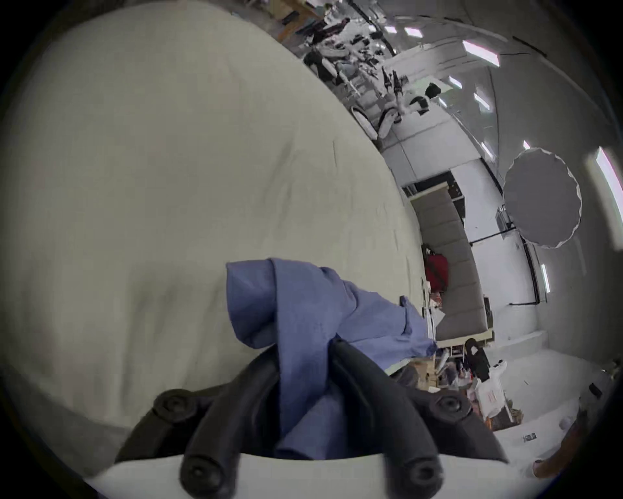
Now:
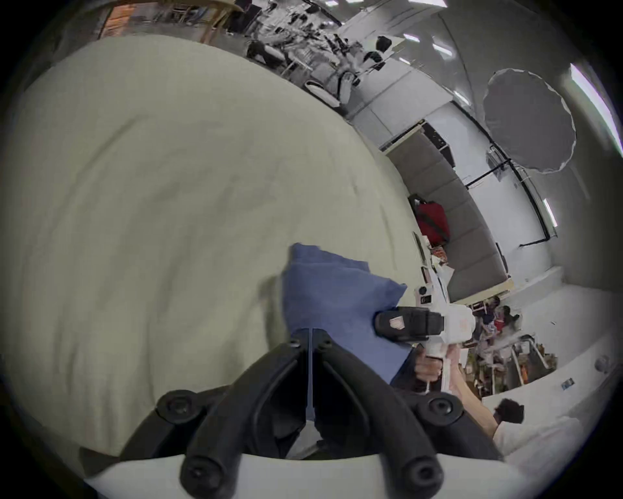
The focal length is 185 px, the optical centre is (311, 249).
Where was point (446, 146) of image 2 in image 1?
[461, 198]
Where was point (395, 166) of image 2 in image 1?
[416, 214]
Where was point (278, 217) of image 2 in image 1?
[368, 263]
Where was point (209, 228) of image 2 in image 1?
[347, 267]
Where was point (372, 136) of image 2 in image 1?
[399, 174]
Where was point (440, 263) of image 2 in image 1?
[435, 307]
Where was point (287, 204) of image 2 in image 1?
[371, 254]
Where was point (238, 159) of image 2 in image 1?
[350, 215]
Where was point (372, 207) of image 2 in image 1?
[401, 256]
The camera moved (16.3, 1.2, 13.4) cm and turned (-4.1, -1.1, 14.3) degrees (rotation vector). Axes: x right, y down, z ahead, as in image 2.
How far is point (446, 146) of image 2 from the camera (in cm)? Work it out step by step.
Match in image 1: (461, 198)
Lens distortion: too large to triangulate
Depth ≈ 291.7 cm
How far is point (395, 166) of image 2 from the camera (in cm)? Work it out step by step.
Match in image 1: (416, 214)
Lens distortion: too large to triangulate
Depth ≈ 114.0 cm
